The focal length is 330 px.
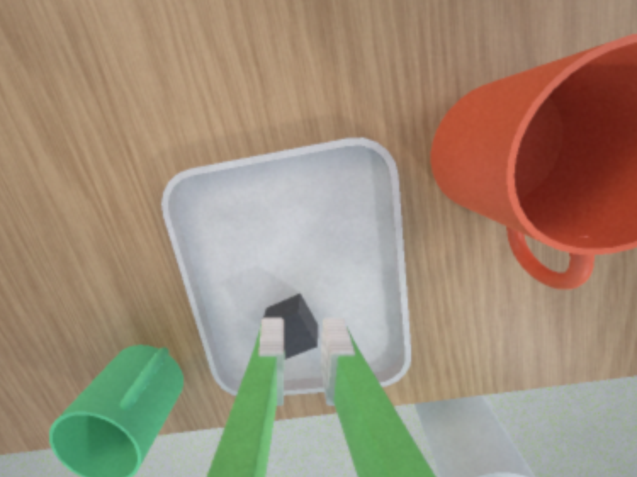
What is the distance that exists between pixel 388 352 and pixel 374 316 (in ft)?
0.129

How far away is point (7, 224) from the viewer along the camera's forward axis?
0.272 metres

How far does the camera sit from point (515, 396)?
1267mm

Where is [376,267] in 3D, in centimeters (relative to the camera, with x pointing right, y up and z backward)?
(4.7, -2.6, -28.1)

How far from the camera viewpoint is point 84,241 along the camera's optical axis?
0.277 meters

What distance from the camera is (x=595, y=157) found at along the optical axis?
226 millimetres

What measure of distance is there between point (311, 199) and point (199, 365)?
20.1 centimetres

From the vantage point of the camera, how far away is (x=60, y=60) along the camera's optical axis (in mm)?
238

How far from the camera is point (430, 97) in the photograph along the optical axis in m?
0.250

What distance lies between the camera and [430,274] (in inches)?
11.27

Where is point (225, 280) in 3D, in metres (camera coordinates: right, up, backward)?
(-0.084, -0.039, -0.284)

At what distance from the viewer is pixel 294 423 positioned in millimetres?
1315

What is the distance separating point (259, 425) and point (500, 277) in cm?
25.9
